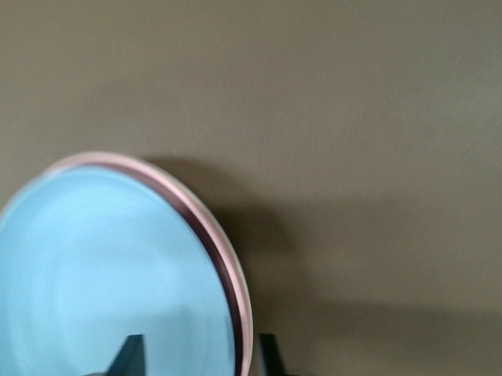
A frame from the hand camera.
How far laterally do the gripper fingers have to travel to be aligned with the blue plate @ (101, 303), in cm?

My estimate is 6.4 centimeters left.

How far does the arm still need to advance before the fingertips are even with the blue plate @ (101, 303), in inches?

Close to 2.4 inches.

